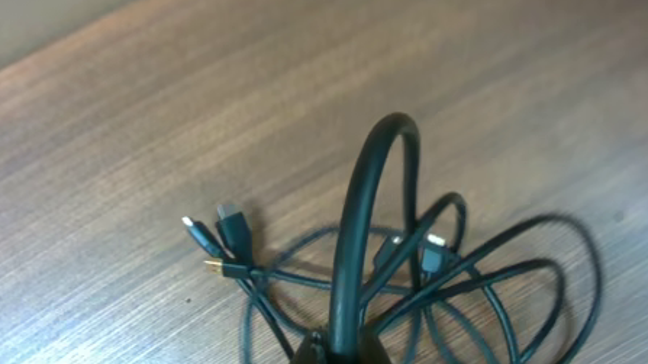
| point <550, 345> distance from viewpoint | 31.7cm. |
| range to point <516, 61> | 37.9cm. |
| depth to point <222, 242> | 35.9cm. |
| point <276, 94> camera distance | 39.0cm. |
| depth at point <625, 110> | 35.9cm. |
